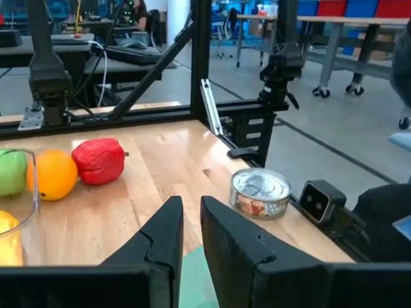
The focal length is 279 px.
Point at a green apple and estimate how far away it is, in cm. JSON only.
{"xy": [1, 171], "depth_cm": 39.3}
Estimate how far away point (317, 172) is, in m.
2.185
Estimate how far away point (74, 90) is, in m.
1.052
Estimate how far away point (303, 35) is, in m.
4.505
